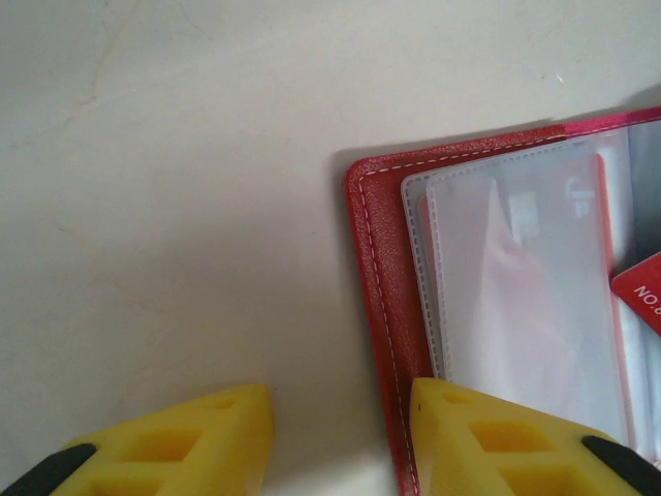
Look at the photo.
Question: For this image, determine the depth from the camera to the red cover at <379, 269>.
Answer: 9.0 centimetres.

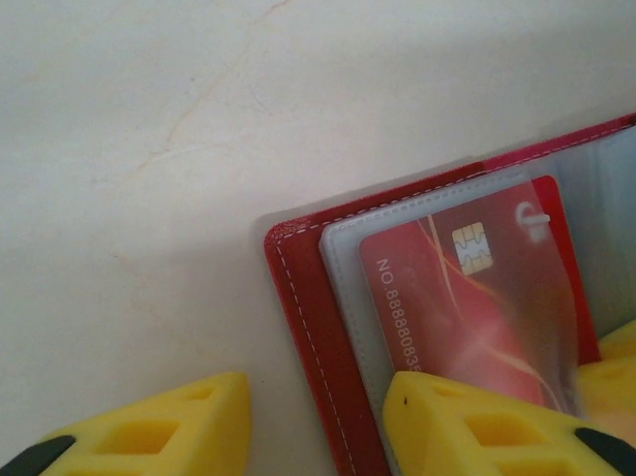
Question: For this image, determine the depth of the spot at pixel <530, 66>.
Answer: 10.1 centimetres.

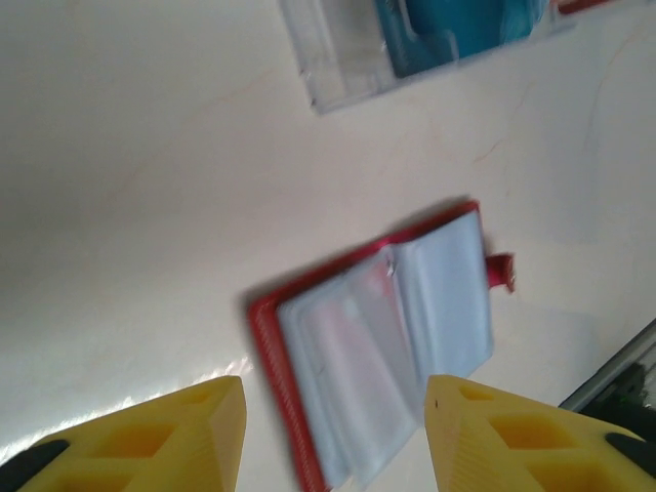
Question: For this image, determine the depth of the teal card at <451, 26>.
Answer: 14.8 centimetres.

